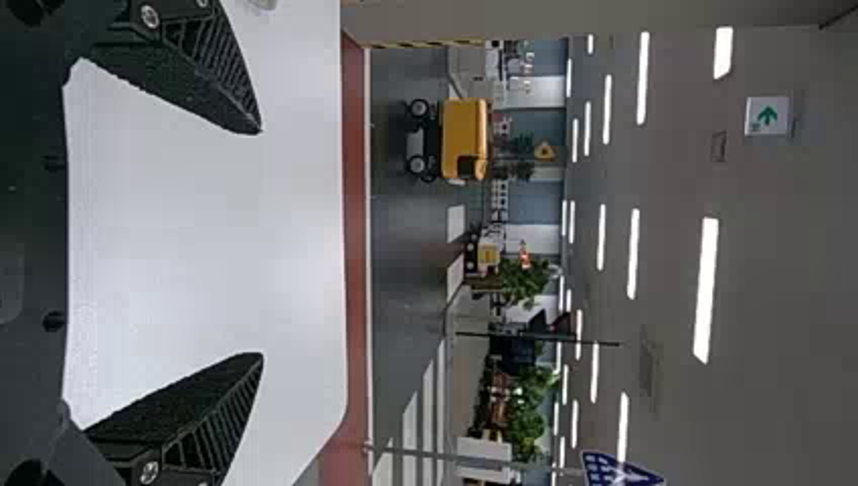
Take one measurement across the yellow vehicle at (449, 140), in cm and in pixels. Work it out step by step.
Physical span ≈ 73.5 cm
Endpoints: (449, 100), (449, 179)
Apparent span = 179 − 100 = 79 px
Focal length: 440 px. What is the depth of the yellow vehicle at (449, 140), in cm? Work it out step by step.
Depth = focal length × physical span ÷ apparent span = 440 × 73.5 ÷ 79 = 409.4 cm
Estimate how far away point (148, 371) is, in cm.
31.2
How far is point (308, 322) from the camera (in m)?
0.533
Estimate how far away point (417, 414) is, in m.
4.856
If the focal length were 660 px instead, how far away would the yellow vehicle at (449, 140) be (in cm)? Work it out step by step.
Depth = focal length × physical span ÷ apparent span = 660 × 73.5 ÷ 79 = 614.1 cm
